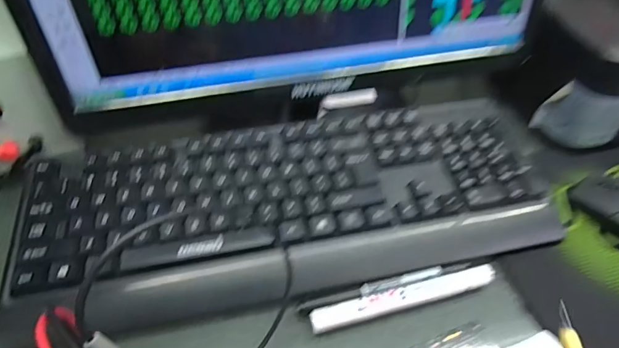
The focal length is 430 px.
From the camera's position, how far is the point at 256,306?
325mm

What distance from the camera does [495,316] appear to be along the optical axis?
0.32m

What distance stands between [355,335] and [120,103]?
0.26 meters

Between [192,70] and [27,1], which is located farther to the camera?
[192,70]

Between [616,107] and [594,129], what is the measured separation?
28mm

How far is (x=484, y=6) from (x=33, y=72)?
38.2cm

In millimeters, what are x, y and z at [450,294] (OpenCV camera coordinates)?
(110, 93, 327)

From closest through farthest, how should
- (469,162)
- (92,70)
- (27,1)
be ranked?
(27,1), (92,70), (469,162)

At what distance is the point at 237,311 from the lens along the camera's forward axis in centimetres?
32.5

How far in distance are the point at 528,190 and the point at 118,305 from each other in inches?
13.38

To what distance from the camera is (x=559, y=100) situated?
0.41 meters

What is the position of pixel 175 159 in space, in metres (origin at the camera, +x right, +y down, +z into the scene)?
(-0.117, -0.013, 0.380)

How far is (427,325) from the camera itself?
319mm

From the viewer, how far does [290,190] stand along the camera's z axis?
0.36 metres

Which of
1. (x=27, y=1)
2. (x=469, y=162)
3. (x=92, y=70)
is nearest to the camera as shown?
(x=27, y=1)

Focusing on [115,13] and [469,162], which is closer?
[115,13]

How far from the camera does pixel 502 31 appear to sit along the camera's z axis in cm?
40.1

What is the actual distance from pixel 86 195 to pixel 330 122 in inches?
8.54

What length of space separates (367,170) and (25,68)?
0.28 metres

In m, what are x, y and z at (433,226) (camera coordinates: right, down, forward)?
(0.105, 0.044, 0.353)

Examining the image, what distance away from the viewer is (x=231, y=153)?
0.38 m

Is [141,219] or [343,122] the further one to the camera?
[343,122]

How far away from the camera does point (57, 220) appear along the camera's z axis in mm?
341
